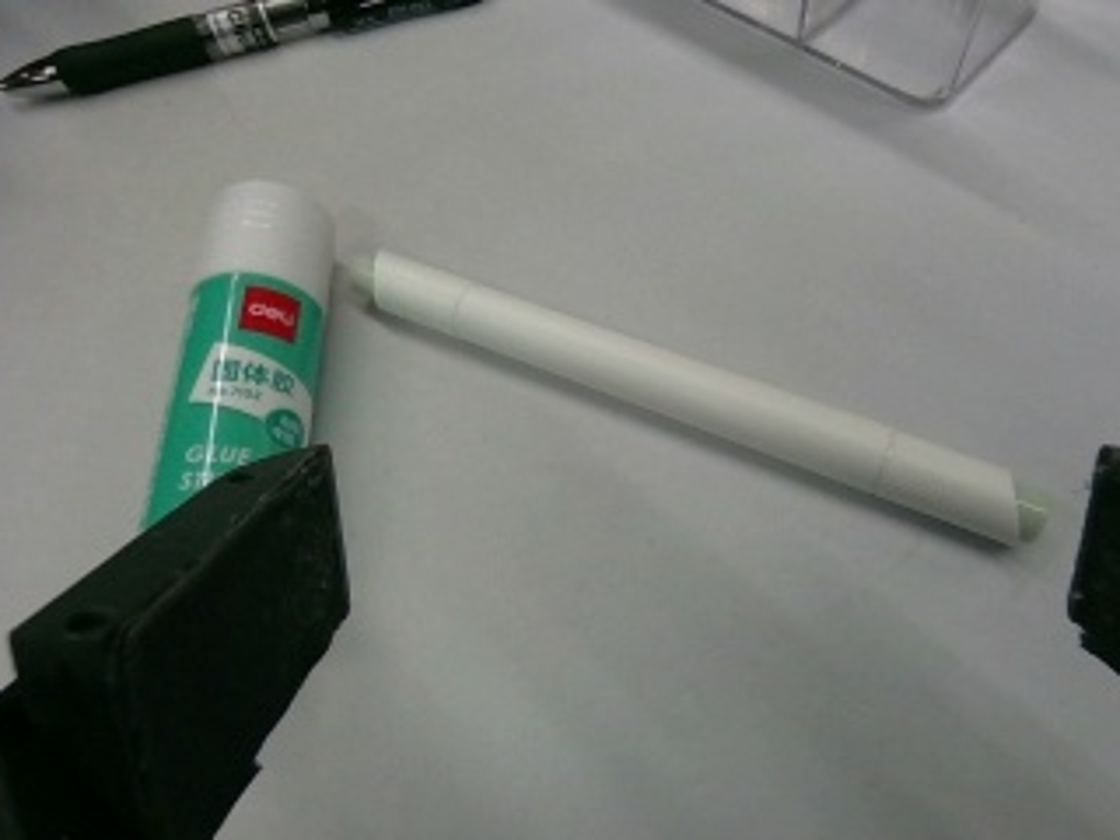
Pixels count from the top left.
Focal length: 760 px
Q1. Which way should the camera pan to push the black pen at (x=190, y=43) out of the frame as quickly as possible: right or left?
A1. right

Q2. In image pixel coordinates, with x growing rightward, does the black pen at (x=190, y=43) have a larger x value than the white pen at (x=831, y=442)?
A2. no

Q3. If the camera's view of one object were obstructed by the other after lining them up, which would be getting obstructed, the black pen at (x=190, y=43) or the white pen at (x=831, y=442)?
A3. the black pen

